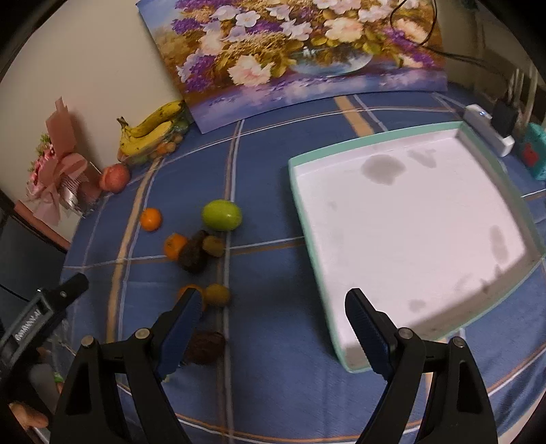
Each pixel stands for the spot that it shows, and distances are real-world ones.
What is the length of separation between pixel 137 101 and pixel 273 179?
456 millimetres

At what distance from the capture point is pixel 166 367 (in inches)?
2.38

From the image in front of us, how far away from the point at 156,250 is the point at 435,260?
0.368 metres

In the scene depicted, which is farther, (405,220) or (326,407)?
(405,220)

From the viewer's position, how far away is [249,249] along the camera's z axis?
240mm

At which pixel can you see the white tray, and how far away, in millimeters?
(403,219), 194 millimeters

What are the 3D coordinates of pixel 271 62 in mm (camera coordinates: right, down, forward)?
(-2, -324, 297)

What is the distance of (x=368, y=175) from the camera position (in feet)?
0.759

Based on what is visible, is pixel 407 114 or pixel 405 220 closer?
pixel 405 220

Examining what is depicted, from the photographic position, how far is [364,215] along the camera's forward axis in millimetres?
211

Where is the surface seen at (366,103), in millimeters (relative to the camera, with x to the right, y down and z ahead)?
(177, -245, 306)

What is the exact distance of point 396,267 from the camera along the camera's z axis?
176 millimetres

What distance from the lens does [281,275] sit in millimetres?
214

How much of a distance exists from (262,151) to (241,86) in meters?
0.169

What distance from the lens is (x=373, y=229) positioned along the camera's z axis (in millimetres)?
201

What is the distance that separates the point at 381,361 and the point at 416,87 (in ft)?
1.665

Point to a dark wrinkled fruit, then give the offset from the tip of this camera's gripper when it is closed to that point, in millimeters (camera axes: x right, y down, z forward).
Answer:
(205, 348), offset (-66, 74, 45)

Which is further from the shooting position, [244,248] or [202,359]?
[244,248]

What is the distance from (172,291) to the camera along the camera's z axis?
0.804 ft
